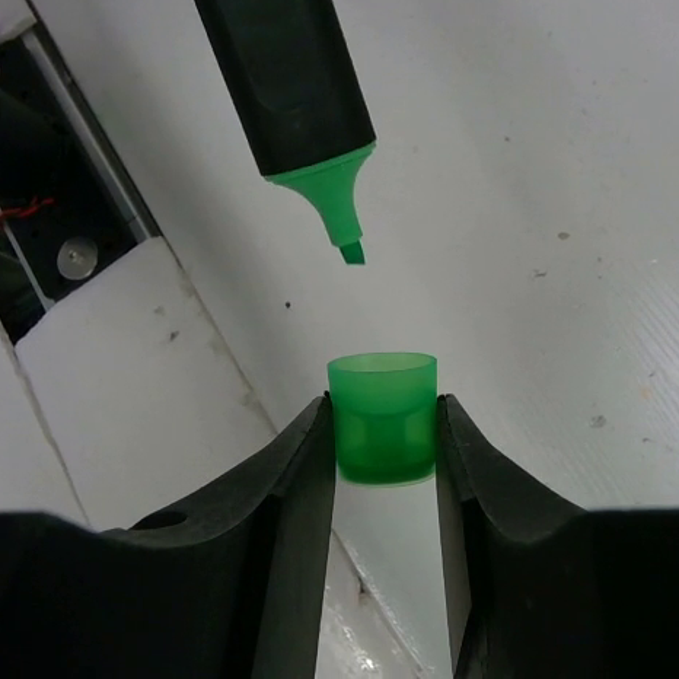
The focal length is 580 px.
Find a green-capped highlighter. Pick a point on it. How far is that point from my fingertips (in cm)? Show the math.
Where the fingertips would meet: pixel (387, 408), depth: about 14.9 cm
Green-capped highlighter: pixel (274, 29), depth: about 11.0 cm
Ahead = object depth - fingertip depth = 11.0 - 14.9 = -3.9 cm
Right of the fingertips: about -2.1 cm
Down from the fingertips: about -7.8 cm
Total distance = sqrt(ahead^2 + right^2 + down^2) = sqrt((-3.9)^2 + (-2.1)^2 + (-7.8)^2) = 9.0 cm
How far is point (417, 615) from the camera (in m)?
0.317
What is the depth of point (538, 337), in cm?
33.0
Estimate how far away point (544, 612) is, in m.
0.042
